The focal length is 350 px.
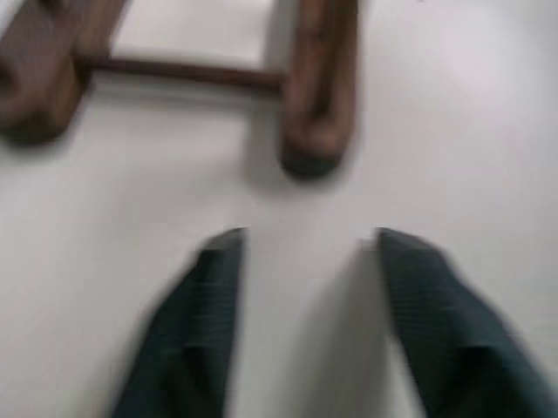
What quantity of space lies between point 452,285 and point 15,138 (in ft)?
0.45

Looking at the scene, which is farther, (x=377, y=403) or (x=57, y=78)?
(x=57, y=78)

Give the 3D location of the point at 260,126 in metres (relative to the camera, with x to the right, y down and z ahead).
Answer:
(-0.007, -0.030, 0.123)

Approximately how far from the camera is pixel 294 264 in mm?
103

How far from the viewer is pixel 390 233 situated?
0.10 meters

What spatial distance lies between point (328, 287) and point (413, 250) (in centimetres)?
2.7

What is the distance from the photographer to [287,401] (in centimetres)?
8.6

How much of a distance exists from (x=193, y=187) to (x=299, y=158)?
36mm

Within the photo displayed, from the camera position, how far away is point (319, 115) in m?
0.10

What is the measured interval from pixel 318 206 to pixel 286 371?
0.05m

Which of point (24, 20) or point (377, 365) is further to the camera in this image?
point (24, 20)

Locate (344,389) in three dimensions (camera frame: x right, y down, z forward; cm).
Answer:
(1.7, 4.6, 8.8)

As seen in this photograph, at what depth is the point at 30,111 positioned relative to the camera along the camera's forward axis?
0.351 feet

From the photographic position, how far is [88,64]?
0.401 ft

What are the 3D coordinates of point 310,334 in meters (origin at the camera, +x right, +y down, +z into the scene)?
(0.009, 0.034, 0.094)

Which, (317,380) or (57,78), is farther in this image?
(57,78)

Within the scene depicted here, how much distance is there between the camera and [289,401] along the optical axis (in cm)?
8.6

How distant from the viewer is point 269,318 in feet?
0.31

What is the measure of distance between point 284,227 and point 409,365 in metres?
0.05

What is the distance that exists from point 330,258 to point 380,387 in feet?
0.12

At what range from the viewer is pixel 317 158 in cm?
10.3
